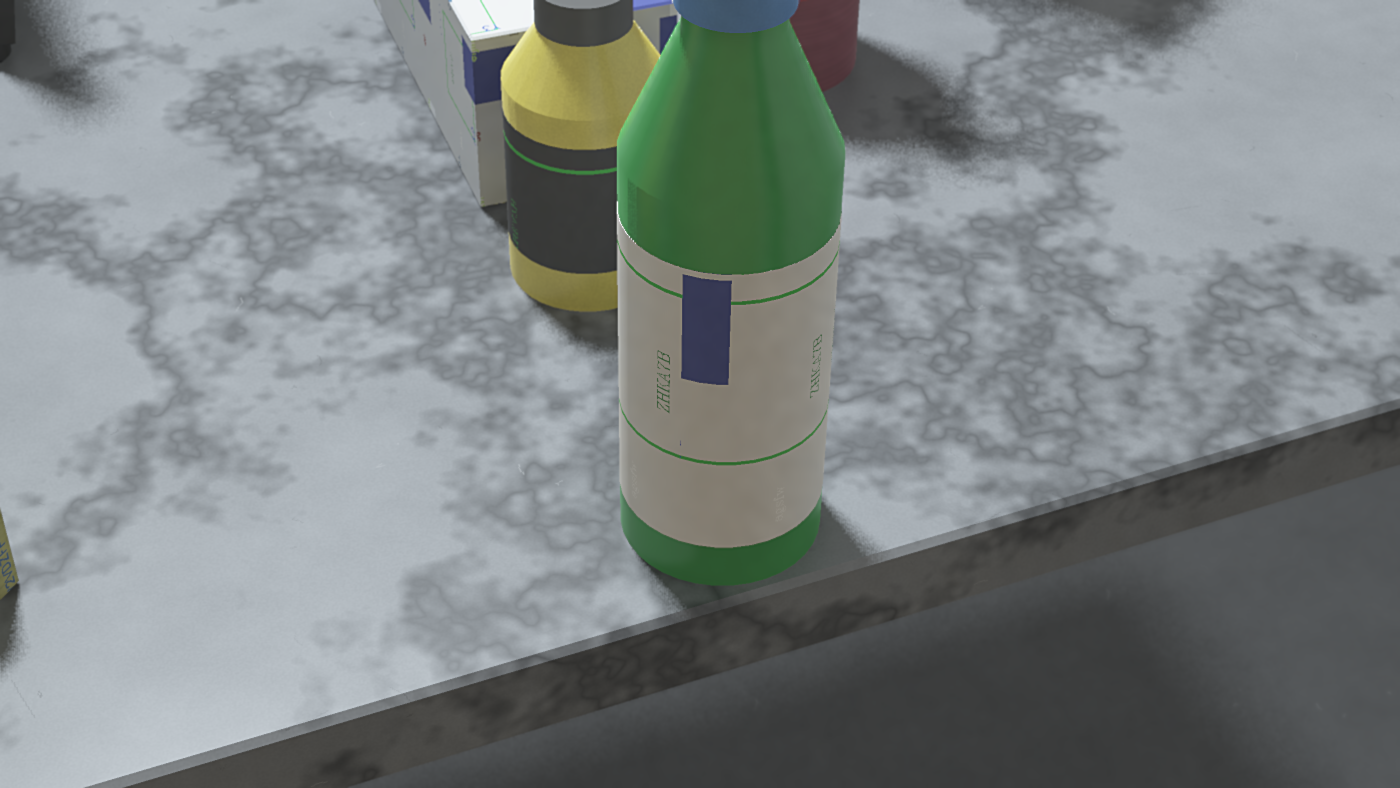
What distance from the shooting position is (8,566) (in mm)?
618

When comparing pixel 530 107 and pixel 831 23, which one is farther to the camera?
pixel 831 23

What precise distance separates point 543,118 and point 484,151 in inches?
2.96

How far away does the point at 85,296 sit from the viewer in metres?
0.722

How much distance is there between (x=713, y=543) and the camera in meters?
0.618

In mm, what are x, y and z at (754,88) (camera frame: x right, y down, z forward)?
(13, -72, 537)

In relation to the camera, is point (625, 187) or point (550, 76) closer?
point (625, 187)

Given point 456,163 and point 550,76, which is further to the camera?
point 456,163

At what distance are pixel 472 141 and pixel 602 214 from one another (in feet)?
0.249

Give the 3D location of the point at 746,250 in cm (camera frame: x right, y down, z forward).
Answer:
(1.1, -3.5, 55.3)

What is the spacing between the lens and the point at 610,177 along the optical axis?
68.8 centimetres

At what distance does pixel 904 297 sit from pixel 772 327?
16.4 cm

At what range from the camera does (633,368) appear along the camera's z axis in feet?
1.952

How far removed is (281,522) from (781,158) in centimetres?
19.5

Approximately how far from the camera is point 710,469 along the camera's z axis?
600 mm

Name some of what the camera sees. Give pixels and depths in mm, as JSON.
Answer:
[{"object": "bottle", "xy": [569, 146], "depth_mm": 679}]

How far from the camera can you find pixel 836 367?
0.701 metres

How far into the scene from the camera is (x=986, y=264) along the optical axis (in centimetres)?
74.2
